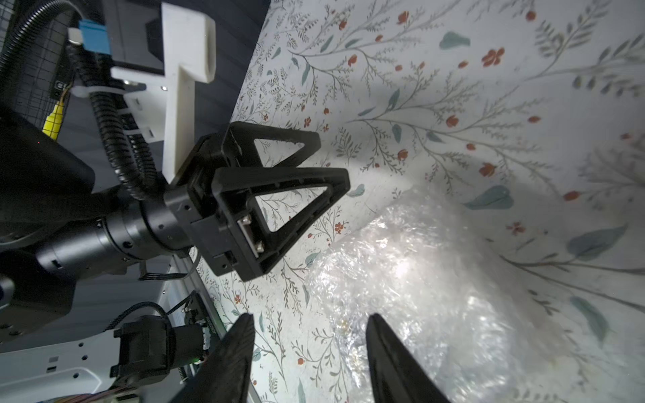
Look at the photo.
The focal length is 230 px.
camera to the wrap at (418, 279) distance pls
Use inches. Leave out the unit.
6.9
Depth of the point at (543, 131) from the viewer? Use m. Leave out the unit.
0.176
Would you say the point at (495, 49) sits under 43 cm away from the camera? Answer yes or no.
Yes
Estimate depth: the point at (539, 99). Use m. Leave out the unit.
0.181
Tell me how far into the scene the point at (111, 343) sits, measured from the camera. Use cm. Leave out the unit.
33.6
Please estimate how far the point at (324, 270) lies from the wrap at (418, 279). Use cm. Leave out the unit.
9.3
